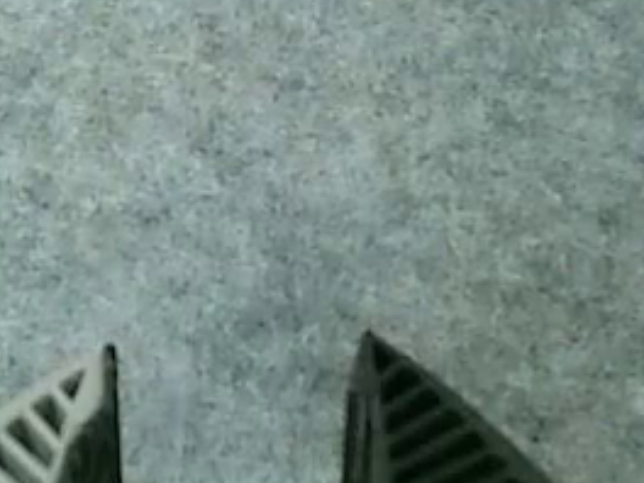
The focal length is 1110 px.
Between pixel x=101, y=457 and pixel x=535, y=408, the greater distance from the camera belongs to pixel x=535, y=408.
From the lens, pixel x=513, y=352 is about 21 centimeters away.
Pixel x=40, y=169 has a depth from the camera of 19 centimeters.
